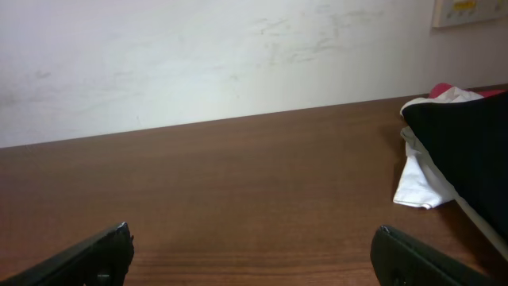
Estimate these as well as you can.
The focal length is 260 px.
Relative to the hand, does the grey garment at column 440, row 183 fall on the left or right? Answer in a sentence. The grey garment at column 440, row 183 is positioned to the gripper's right.
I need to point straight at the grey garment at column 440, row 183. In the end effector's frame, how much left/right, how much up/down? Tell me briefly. It's 0.237 m right and 0.111 m down.
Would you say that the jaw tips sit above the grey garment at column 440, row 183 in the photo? No.
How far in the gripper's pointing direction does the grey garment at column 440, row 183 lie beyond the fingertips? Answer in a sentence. The along-axis distance from the fingertips to the grey garment at column 440, row 183 works out to 0.202 m.
